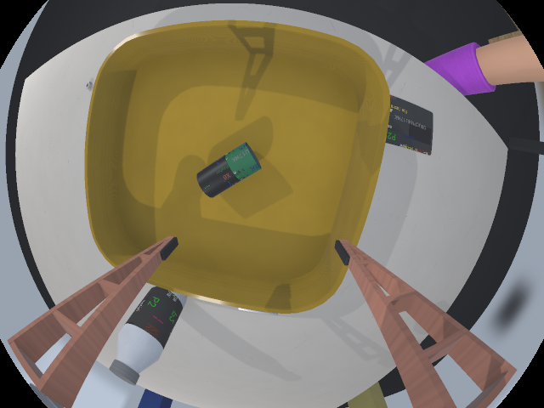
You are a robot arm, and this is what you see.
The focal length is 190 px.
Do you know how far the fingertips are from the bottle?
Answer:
157 mm
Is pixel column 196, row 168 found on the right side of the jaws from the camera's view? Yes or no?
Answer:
no
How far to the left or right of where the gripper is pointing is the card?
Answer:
right 162 mm
